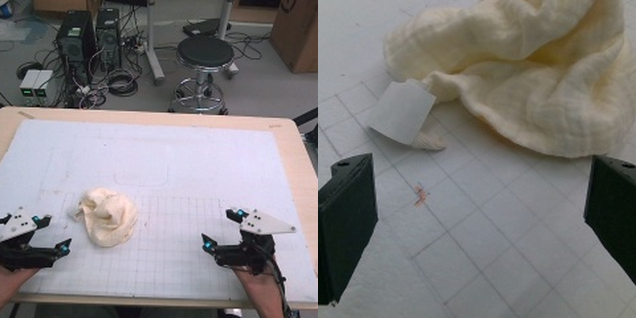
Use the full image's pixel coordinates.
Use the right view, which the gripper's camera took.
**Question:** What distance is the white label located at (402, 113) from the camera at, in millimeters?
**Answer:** 164

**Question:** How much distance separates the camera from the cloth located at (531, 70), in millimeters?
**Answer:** 172

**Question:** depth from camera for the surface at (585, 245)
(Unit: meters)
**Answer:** 0.142

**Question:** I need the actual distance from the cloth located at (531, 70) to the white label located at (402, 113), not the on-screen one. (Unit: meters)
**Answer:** 0.078

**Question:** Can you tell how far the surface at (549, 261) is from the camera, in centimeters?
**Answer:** 13.6

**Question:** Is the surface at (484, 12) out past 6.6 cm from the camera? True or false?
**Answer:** True

